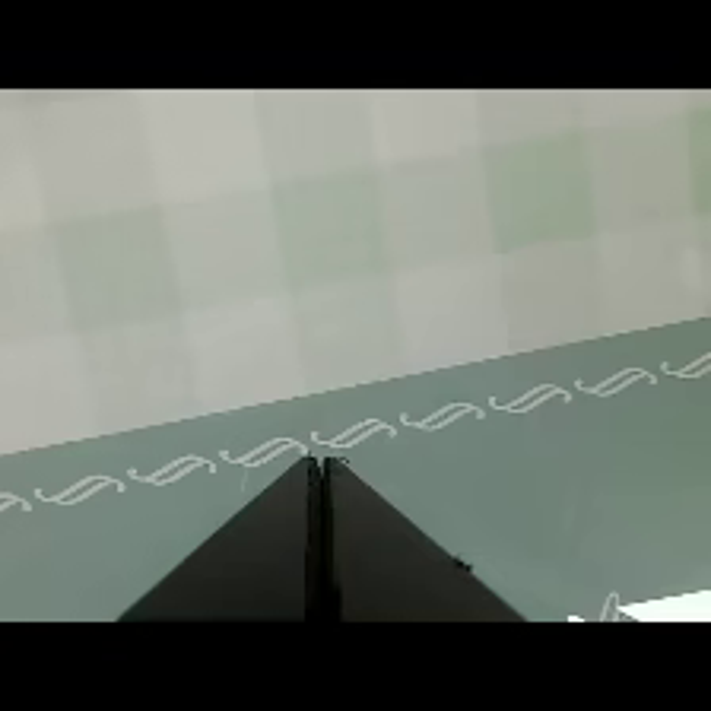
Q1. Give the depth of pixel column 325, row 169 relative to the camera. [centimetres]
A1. 27.5

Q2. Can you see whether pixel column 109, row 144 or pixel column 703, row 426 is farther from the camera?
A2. pixel column 703, row 426

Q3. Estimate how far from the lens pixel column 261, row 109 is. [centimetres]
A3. 26.8

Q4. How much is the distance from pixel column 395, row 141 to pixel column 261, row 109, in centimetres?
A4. 4.9

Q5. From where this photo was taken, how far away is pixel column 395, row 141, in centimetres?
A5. 27.5

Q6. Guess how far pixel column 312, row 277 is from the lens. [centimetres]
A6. 28.2

